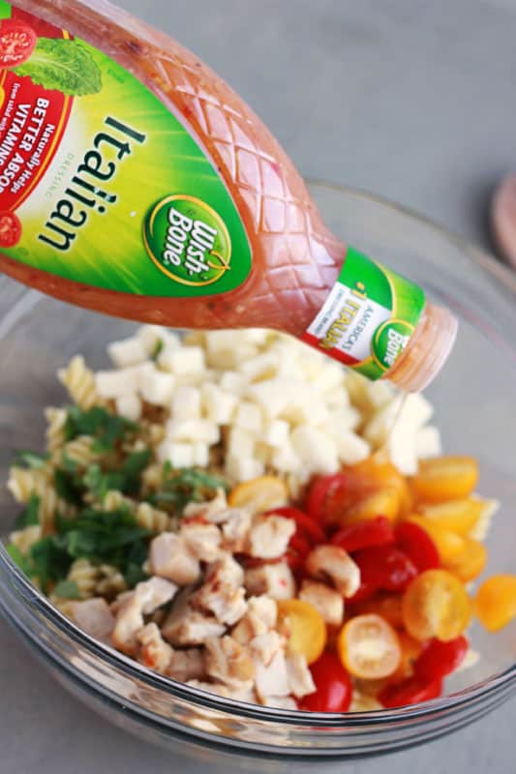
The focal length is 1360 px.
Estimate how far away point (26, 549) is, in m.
0.490
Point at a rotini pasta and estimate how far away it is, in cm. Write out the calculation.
Location: (79, 383)
Endpoints: (70, 361), (90, 407)
Size in the image = √((90 - 70)² + (407 - 361)²) = 50 px
Physical size ≈ 2.0 cm
Distance = focal length × physical size / size in the image = 1360 × 2.0 / 50 = 54.4 cm
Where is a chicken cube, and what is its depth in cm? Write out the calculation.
Location: (173, 559)
Endpoints: (154, 538), (195, 581)
Size in the image = √((195 - 154)² + (581 - 538)²) = 59 px
Physical size ≈ 2.0 cm
Distance = focal length × physical size / size in the image = 1360 × 2.0 / 59 = 46.1 cm
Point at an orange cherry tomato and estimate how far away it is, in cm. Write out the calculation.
Location: (436, 607)
Endpoints: (431, 638), (441, 570)
Size in the image = √((441 - 431)² + (638 - 570)²) = 69 px
Physical size ≈ 2.4 cm
Distance = focal length × physical size / size in the image = 1360 × 2.4 / 69 = 47.3 cm
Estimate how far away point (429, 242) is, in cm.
54.4
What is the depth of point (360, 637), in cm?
46.6
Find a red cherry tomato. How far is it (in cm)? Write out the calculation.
Location: (364, 534)
Endpoints: (331, 542), (391, 528)
Size in the image = √((391 - 331)² + (542 - 528)²) = 62 px
Physical size ≈ 2.2 cm
Distance = focal length × physical size / size in the image = 1360 × 2.2 / 62 = 48.3 cm
